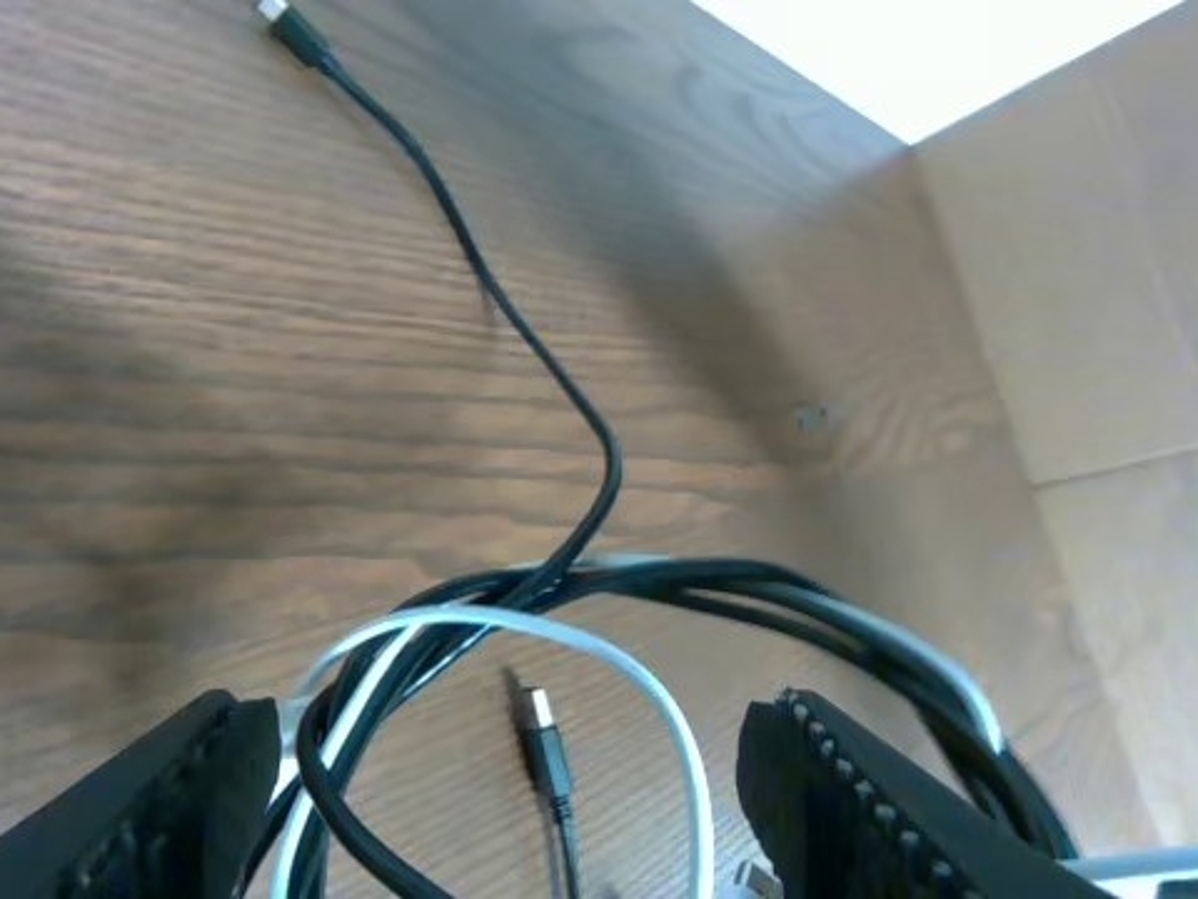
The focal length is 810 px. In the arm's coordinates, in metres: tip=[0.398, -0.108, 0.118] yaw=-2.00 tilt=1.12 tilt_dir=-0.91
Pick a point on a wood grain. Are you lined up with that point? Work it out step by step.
Wood grain: pixel (136, 408)
Where the gripper would land if lowered vertically: (106, 786)
Error right in the picture ≈ -0.014 m, ignoring height (the point only appears right of the landing spot because of the viewpoint)
Error up in the picture ≈ 0.089 m
Picture right, in the arm's axes = (cos(yaw), sin(yaw)) = (cos(-2.00), sin(-2.00)) = (-0.416, -0.909)
Picture up, in the arm's axes = (-sin(yaw), cos(yaw)) = (0.909, -0.416)
Move = error right × picture right + error up × picture up = -0.014 × (-0.416, -0.909) + 0.089 × (0.909, -0.416) = (0.087, -0.024) m
Target = tip + move = (0.398, -0.108) + (0.087, -0.024) = (0.485, -0.132) m
Length of the move = √(0.087² + (-0.024)²) = 0.090 m
Lined up (within 0.02 m)? 0.090 ≥ 0.02, so no
